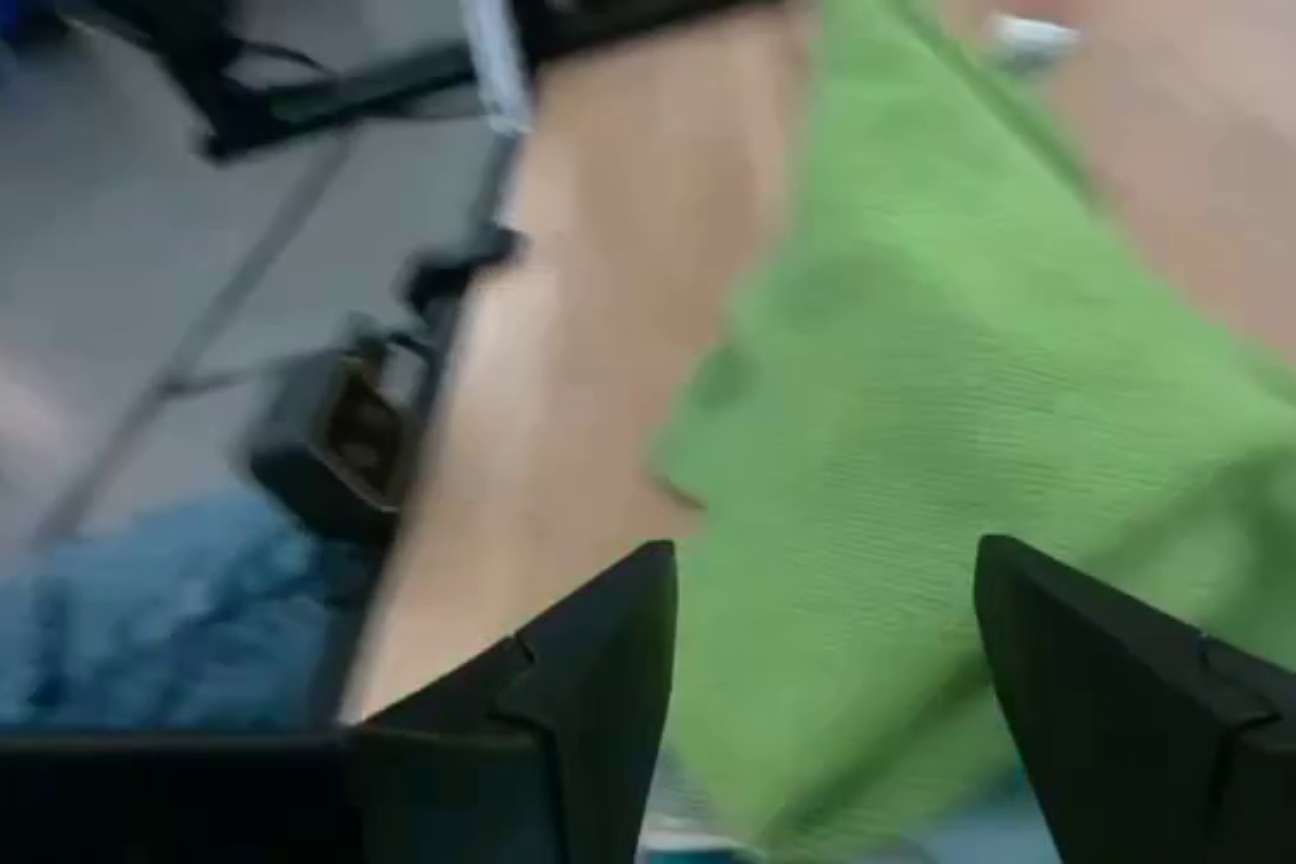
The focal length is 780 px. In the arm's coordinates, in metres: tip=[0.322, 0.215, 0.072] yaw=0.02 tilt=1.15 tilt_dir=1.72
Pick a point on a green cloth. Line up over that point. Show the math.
Green cloth: at (968, 385)
Going straight down, the gripper lands at: (887, 741)
Gap right in the image ~ 0.029 m
Gap up in the image ~ 0.061 m
Image right, in the arm's axes = (cos(yaw), sin(yaw)) = (cos(0.02), sin(0.02)) = (1.000, 0.020)
Image up, in the arm's axes = (-sin(yaw), cos(yaw)) = (-0.020, 1.000)
Move = gap right * image right + gap up * image up = 0.029 * (1.000, 0.020) + 0.061 * (-0.020, 1.000) = (0.028, 0.062) m
New position = tip + move = (0.322, 0.215) + (0.028, 0.062) = (0.350, 0.277) m
Length of the move = sqrt(0.028**2 + 0.062**2) = 0.068 m
Already lined up (within 0.02 m)? 0.068 >= 0.02, so no
